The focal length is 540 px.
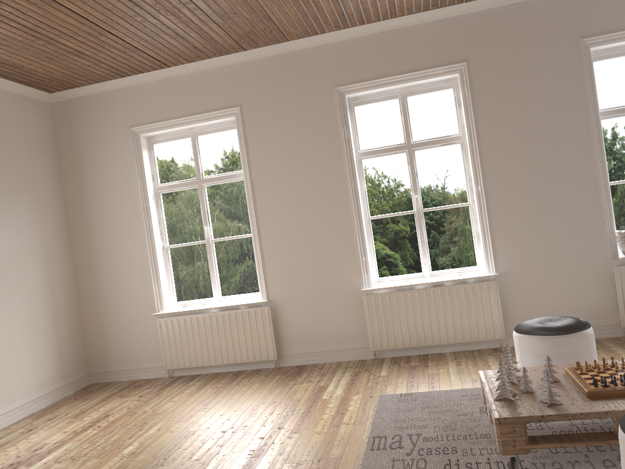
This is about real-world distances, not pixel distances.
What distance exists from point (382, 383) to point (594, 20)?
11.7 feet

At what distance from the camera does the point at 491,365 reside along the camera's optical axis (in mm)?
4382

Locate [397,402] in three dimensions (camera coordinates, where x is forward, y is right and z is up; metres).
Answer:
(3.82, 0.60, -1.18)

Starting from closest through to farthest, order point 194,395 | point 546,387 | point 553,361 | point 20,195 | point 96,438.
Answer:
point 546,387, point 553,361, point 96,438, point 194,395, point 20,195

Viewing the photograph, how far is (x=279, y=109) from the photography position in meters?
5.25

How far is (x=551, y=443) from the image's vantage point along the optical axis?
247 cm

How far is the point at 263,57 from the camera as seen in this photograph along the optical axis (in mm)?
5268

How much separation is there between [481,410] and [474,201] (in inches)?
87.6

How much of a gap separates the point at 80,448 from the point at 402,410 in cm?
226

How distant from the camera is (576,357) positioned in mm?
3507

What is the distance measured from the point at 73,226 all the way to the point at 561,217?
4839mm

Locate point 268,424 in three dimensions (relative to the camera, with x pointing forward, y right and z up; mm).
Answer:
(3747, -302, -1312)

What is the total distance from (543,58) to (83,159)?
461cm

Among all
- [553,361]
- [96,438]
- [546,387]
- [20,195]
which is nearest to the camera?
[546,387]

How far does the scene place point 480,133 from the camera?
4882 mm

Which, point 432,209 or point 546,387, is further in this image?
point 432,209

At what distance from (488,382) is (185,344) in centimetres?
333

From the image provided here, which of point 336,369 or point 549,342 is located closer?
point 549,342

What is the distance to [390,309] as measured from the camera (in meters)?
5.02

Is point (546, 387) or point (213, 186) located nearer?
point (546, 387)

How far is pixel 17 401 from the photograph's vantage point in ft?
15.7

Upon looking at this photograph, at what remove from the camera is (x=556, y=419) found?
2.46 metres

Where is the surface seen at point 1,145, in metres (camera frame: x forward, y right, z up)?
(5.01, -2.88, 0.83)
